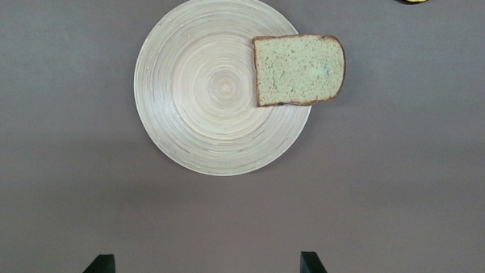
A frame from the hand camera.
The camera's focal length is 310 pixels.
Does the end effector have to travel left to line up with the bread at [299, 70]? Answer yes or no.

no

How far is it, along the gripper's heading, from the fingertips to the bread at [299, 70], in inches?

~13.6in

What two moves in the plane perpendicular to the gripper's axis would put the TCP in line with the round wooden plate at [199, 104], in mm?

left: 43mm and up: 92mm

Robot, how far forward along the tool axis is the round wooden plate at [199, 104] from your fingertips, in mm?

~402mm

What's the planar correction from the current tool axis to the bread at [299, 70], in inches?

right: 4.8in and up: 5.7in

